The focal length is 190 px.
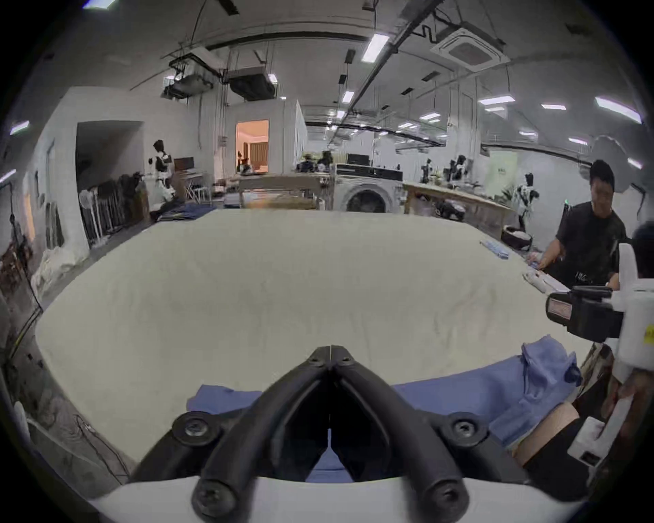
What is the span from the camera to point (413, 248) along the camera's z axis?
2.102 ft

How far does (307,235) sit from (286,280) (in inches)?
11.62

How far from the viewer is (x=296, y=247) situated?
1.919 feet

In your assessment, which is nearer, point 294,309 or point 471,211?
point 294,309

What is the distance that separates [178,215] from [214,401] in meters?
0.97

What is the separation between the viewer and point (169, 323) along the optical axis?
0.26 m

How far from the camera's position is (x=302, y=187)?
63.76 inches

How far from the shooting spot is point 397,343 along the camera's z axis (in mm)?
280

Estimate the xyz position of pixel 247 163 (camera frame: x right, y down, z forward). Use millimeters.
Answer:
(-1518, -1860, 3175)

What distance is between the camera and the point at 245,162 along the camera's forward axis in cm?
313.1

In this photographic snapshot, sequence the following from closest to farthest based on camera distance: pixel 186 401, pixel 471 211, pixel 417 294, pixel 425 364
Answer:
pixel 186 401 → pixel 425 364 → pixel 417 294 → pixel 471 211

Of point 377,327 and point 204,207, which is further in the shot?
point 204,207

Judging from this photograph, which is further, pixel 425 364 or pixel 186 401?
pixel 425 364

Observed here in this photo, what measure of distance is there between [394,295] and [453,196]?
170.2cm

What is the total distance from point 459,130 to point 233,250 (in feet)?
24.21

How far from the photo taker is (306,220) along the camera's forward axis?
866mm

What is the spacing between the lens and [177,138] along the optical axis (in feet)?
11.45

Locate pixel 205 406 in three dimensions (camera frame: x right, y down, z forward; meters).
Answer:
(-0.148, 0.175, 0.162)

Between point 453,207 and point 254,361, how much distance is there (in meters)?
4.72

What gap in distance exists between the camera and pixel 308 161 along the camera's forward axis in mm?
2622

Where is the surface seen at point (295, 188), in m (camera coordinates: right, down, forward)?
(-0.280, -0.645, 1.599)

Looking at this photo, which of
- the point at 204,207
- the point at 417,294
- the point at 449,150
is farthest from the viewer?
the point at 449,150

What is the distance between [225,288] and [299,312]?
17.4cm
